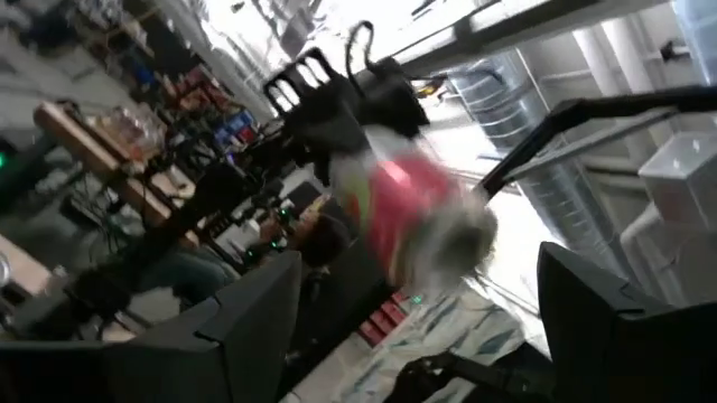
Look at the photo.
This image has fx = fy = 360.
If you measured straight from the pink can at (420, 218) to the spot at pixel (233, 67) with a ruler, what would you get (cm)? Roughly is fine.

548 cm

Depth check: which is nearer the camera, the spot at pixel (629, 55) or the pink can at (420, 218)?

the pink can at (420, 218)

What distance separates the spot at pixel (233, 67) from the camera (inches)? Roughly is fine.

197 in

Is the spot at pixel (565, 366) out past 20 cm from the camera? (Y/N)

N

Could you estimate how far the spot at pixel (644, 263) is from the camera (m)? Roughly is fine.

2.55 m

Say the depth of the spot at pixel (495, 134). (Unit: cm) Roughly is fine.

325 cm

